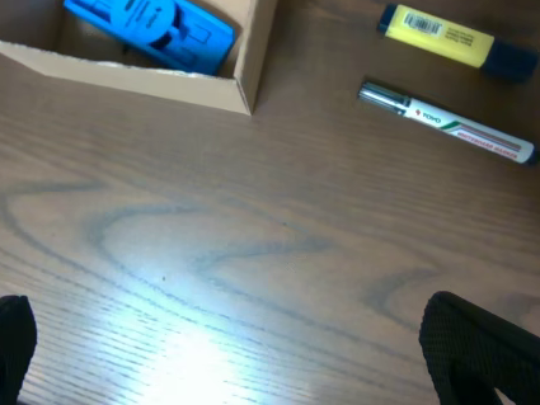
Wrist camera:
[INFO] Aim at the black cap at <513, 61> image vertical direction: up
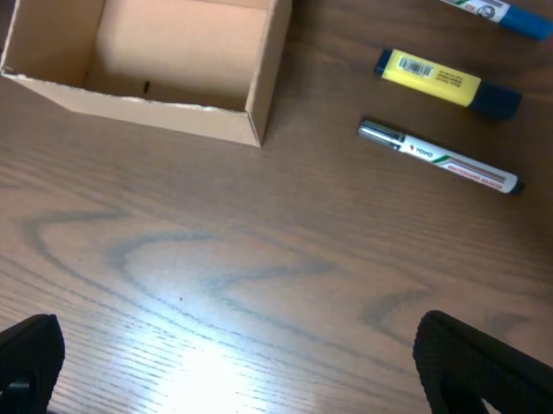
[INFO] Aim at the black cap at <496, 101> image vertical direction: up
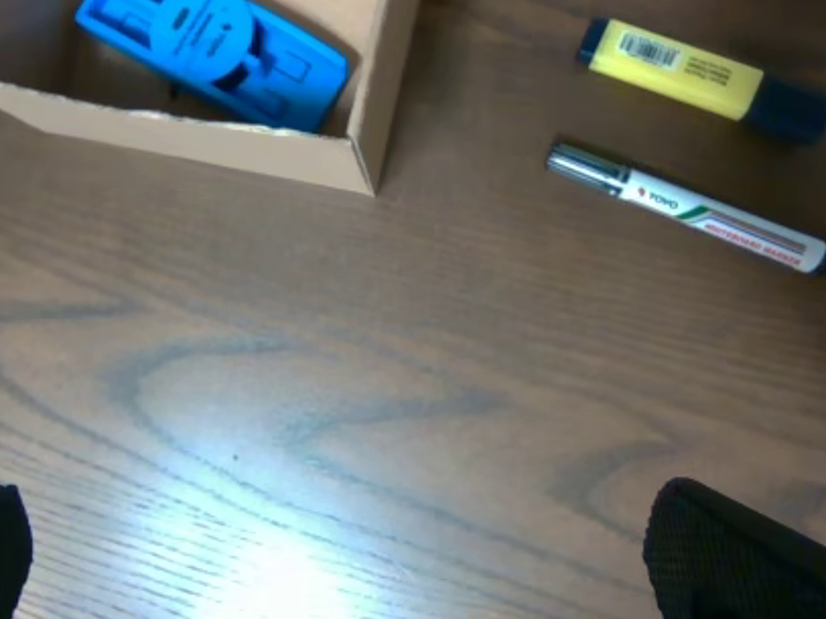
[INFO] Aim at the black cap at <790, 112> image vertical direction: up
